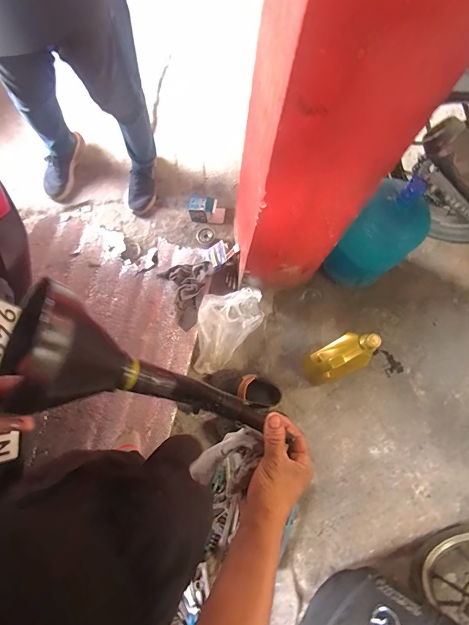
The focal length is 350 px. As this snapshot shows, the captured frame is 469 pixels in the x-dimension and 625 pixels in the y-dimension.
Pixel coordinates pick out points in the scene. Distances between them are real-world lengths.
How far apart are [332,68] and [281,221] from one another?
38.4 cm

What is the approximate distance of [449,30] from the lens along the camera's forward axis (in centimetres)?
49.3

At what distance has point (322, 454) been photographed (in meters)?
1.218

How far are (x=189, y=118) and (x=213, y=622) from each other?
2.096 metres

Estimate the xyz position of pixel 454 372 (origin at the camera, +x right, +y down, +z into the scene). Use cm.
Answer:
(83.8, 23.6, 132.6)

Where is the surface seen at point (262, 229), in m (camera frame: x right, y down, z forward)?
(0.072, -0.211, 0.918)

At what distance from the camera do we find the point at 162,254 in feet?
4.721

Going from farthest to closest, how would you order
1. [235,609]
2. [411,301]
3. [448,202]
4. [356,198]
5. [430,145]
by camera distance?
[411,301]
[448,202]
[430,145]
[356,198]
[235,609]

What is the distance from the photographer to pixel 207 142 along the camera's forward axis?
6.728ft

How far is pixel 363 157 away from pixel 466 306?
1.034m

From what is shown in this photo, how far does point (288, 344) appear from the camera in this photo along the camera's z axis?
4.344ft

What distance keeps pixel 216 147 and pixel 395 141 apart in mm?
1654

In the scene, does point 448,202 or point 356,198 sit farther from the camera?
point 448,202

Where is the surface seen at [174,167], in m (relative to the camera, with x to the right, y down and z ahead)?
(-0.262, -0.623, 1.561)

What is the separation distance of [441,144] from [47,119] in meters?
1.239

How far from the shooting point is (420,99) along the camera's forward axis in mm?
576

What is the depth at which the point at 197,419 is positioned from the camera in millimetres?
1259

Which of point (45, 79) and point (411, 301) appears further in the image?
point (411, 301)

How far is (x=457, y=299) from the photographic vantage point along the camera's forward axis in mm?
1425

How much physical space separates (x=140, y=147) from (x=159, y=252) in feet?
1.259

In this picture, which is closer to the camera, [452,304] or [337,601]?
[337,601]

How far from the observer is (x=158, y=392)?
38.6 cm

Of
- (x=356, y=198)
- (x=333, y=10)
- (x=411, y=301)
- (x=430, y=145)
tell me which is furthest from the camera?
(x=411, y=301)
